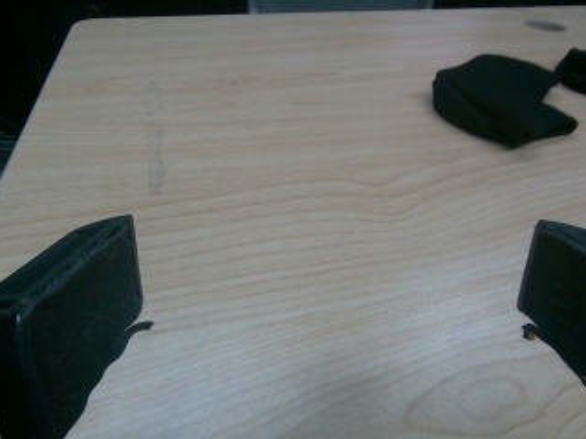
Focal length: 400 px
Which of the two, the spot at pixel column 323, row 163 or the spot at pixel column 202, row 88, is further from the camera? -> the spot at pixel column 202, row 88
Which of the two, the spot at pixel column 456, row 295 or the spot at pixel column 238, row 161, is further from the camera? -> the spot at pixel column 238, row 161
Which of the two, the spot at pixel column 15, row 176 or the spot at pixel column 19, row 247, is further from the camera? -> the spot at pixel column 15, row 176
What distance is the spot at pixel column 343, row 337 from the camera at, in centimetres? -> 14.9 centimetres
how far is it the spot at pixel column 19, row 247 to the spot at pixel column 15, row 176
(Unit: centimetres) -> 6.3 centimetres
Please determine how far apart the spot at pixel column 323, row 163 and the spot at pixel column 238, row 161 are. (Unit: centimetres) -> 5.0 centimetres
